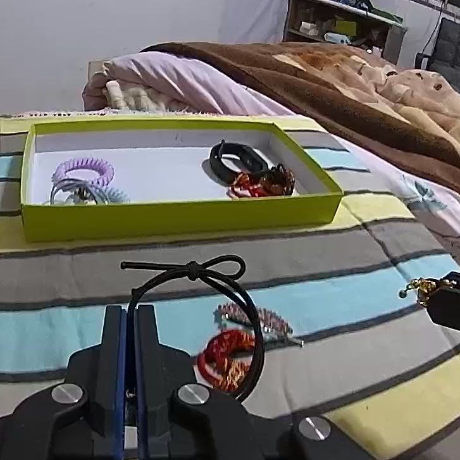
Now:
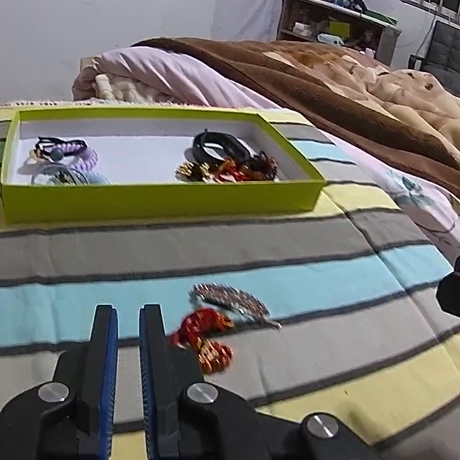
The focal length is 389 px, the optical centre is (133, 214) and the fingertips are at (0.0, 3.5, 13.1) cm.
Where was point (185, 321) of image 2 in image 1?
[212, 342]
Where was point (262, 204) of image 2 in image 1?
[281, 217]
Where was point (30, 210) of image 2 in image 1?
[51, 229]
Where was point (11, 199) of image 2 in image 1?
[30, 218]
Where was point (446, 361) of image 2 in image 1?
out of view
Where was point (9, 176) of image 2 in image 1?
[28, 193]
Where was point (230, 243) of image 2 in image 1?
[251, 260]
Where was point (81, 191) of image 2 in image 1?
[102, 209]
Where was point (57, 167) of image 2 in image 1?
[76, 183]
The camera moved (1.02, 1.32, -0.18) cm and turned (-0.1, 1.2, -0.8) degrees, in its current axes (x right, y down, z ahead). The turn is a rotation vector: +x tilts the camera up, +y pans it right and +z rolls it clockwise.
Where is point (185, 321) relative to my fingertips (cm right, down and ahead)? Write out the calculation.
Match in image 1: (212, 342)
Lens distortion: too large to triangulate
Depth by eye ≈ 22.3 cm
Right of the camera ≈ 3.1 cm
Down from the camera ≈ 6.3 cm
Offset = (right, down, depth) − fingertips = (3.1, 6.3, 22.3) − (0.0, 3.5, 13.1) = (3.1, 2.8, 9.2) cm
Would closing now pinch that exact spot? no
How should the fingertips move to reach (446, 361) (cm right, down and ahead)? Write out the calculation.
Match in image 1: out of view, so can't triangulate
Depth by eye ≈ 20.3 cm
Right of the camera ≈ 23.3 cm
Down from the camera ≈ 10.9 cm
Offset = (right, down, depth) − fingertips = (23.3, 10.9, 20.3) − (0.0, 3.5, 13.1) = (23.3, 7.4, 7.2) cm
Would closing now pinch that exact spot? no
